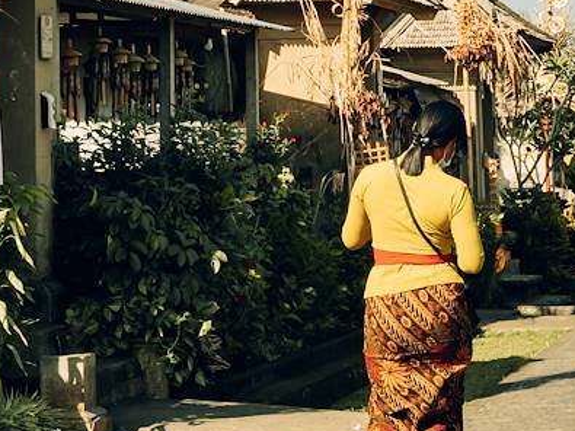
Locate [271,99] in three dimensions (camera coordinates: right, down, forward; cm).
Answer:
(-23, -164, 2045)

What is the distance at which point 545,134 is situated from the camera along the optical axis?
898 inches

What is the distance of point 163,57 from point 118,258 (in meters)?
5.86

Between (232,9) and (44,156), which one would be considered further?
(232,9)

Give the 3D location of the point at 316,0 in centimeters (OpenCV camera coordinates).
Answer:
(40, -292, 1962)

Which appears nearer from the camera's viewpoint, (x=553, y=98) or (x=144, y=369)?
(x=144, y=369)

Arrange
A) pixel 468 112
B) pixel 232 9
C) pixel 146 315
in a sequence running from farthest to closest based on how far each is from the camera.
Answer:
pixel 468 112, pixel 232 9, pixel 146 315

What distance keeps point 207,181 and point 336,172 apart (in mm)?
4939

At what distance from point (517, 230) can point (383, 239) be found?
15.2 m

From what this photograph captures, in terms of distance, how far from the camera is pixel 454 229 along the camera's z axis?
22.1 ft

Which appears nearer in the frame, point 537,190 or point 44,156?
point 44,156

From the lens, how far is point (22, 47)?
11599mm

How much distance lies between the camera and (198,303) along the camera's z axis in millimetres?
11138

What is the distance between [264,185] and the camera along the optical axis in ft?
45.2

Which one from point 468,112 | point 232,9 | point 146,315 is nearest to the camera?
point 146,315

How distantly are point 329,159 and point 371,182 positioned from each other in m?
12.8

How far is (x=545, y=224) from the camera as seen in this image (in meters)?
21.6

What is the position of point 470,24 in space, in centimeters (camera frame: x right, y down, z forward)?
(235, -246, 1874)

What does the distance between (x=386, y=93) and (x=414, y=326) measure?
59.5 feet

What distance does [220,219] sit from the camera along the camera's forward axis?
11862 millimetres

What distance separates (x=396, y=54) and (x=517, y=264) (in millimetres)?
9773

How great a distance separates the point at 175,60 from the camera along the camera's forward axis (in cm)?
1838

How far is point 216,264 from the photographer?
11051 mm
